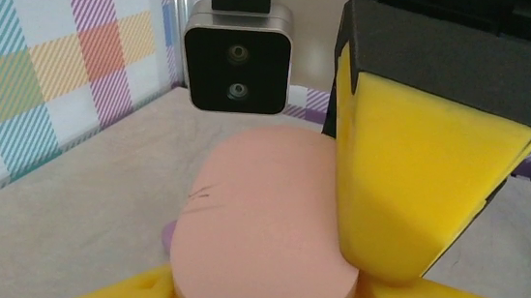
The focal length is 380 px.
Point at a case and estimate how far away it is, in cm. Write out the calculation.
Position in the image: (265, 247)
Opposite edges: (172, 267), (337, 237)
Span in the image = √((337 - 172)² + (267 - 237)²) = 168 px
Actual span ≈ 3.3 cm
Depth = focal length × actual span / span in the image = 380 × 3.3 / 168 = 7.5 cm
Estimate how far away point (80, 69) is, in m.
0.634
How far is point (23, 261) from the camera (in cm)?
42.7
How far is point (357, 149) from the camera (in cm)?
7.4
